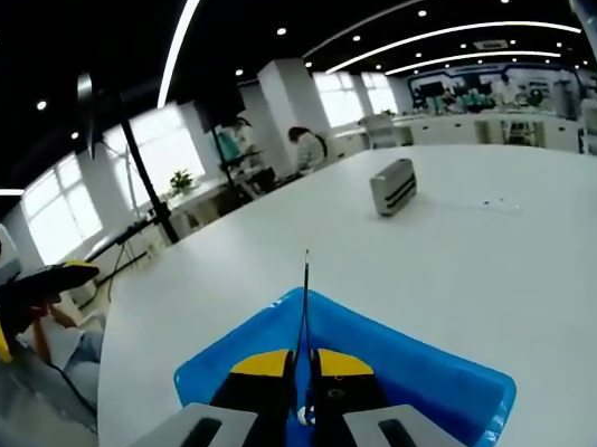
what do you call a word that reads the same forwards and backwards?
A palindrome
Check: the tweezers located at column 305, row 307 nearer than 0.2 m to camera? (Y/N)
Y
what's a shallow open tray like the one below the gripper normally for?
It's normally used to hold small items and keep them together.
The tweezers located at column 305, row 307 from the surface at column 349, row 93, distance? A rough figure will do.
roughly 6.4 m
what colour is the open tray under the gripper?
Bright blue
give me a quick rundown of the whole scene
The gripper is over a blue tray on a large white table, with a thin pointed item upright between its fingers. A pale boxy object with dark stripes sits further back on the table. Behind that is a bright office or lab with people, windows and a dark ceiling with strip lights.
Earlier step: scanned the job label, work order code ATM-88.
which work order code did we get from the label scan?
The work order code was ATM-88.
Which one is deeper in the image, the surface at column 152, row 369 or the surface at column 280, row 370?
the surface at column 152, row 369
